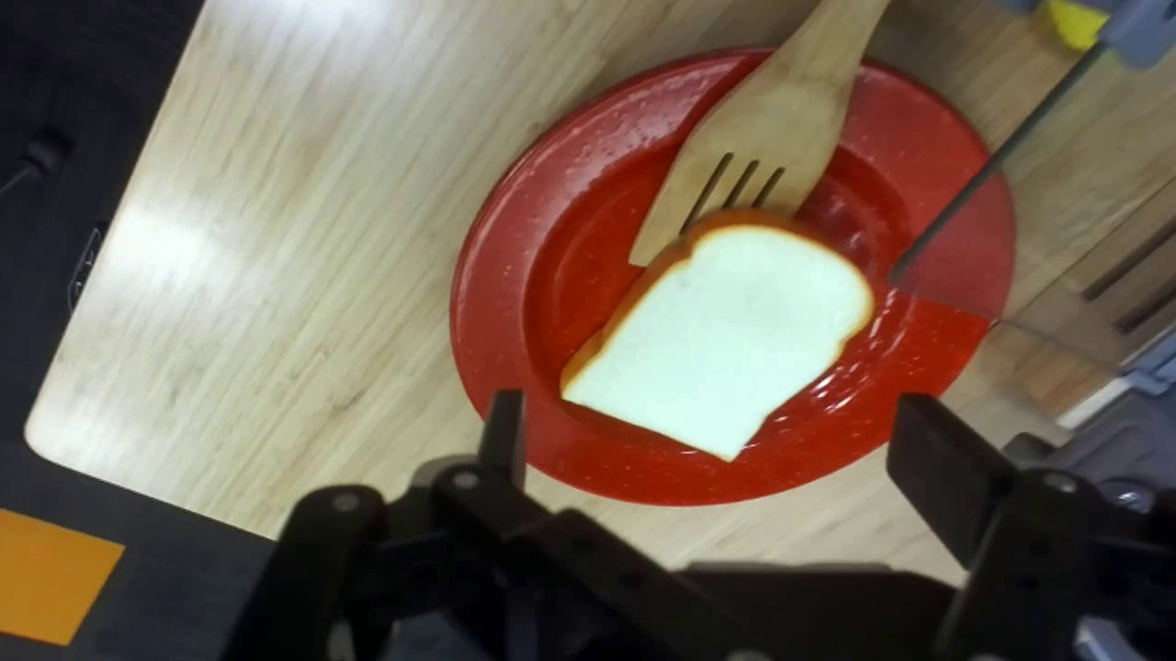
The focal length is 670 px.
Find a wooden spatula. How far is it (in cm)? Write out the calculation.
Location: (761, 143)
Endpoints: (718, 104), (822, 173)
Apparent span = sqrt((822 - 718)**2 + (173 - 104)**2) = 125 px
Real span ~ 4.8 cm
Distance = focal length * real span / apparent span = 670 * 4.8 / 125 = 25.7 cm
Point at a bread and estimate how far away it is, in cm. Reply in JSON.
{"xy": [745, 308], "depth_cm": 29.3}
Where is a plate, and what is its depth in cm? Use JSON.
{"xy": [545, 276], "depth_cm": 31.1}
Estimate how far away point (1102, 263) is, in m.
0.331
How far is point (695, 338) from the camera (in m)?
0.308
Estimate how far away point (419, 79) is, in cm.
26.4
